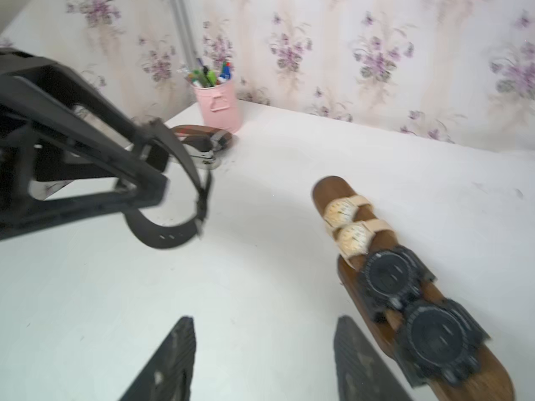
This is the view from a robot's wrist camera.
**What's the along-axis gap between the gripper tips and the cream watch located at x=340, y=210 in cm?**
21.2 cm.

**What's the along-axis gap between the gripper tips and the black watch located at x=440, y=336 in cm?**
7.7 cm.

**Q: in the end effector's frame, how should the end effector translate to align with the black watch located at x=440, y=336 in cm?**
Right by 13.3 cm / down by 11.2 cm.

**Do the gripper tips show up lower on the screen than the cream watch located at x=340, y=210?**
Yes.

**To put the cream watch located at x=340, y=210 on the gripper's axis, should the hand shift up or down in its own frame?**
Down.

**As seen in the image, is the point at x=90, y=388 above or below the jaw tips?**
Below.

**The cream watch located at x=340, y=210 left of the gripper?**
No.

